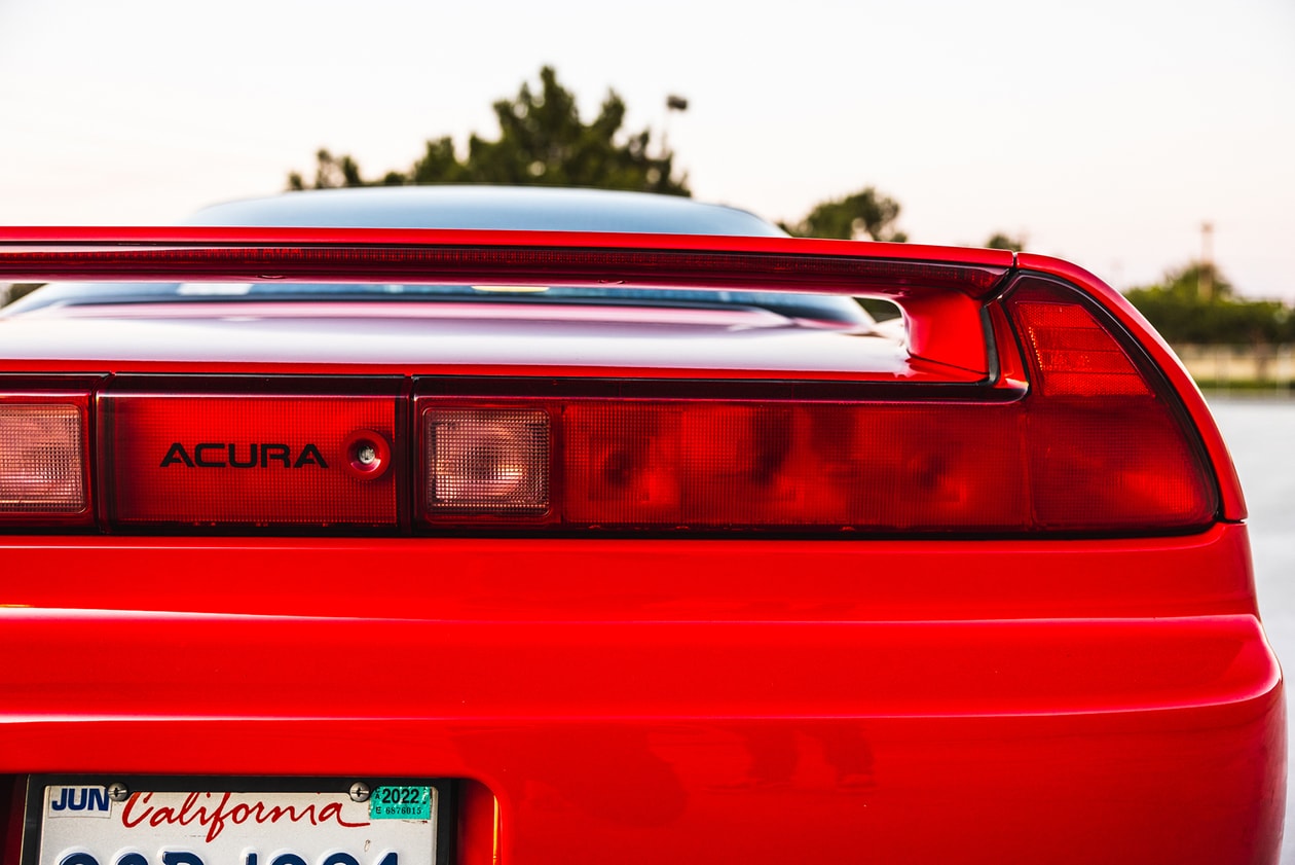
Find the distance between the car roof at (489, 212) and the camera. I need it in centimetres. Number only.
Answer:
287.9
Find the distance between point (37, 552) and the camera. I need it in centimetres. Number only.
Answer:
253.8
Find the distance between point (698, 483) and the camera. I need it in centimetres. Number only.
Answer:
255.5
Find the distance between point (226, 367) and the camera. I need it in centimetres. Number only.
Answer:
255.0
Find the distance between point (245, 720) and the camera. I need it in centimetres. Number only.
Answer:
252.2
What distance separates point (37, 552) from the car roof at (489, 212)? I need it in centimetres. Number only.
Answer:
98.4
